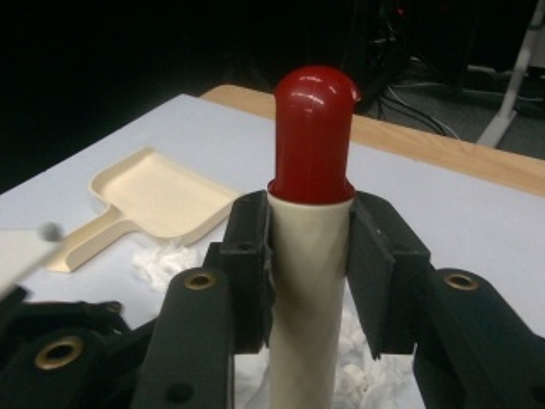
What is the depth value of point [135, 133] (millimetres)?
538 mm
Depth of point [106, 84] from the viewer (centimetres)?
77.3 cm
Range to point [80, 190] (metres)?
0.444 m
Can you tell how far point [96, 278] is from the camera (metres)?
0.337 m
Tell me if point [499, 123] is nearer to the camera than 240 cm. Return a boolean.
true
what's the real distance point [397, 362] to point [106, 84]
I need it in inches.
30.3 in
